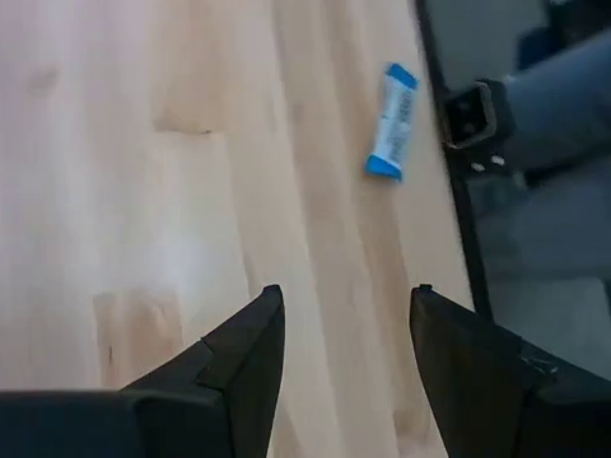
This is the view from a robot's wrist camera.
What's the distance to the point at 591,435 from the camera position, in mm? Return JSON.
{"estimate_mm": 46}
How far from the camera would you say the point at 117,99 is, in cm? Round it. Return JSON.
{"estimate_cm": 24}
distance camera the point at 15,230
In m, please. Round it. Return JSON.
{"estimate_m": 0.21}
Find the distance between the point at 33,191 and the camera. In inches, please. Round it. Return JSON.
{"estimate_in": 9}
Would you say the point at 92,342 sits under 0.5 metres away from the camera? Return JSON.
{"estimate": true}
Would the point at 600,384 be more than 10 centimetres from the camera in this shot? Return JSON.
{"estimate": false}
